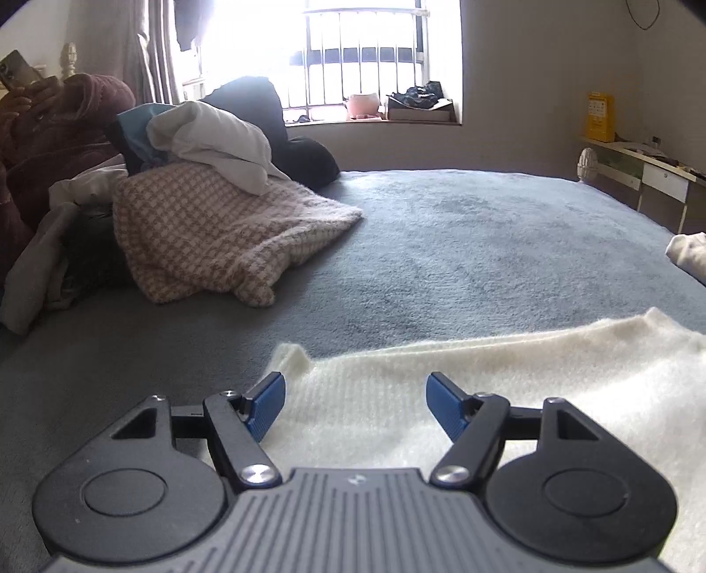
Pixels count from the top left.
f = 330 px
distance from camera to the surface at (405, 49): 180.2 centimeters
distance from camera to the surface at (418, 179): 79.0 centimeters
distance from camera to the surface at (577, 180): 146.5 centimeters
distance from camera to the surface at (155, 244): 30.6 centimeters
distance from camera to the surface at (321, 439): 16.0 centimeters
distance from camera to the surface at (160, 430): 7.1 centimeters
